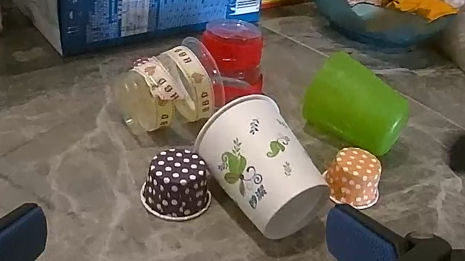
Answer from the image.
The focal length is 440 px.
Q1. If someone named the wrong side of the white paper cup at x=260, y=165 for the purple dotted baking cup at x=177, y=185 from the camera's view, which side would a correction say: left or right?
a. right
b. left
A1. b.

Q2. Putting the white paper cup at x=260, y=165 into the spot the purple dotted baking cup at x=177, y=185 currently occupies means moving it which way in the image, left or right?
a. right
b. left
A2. b.

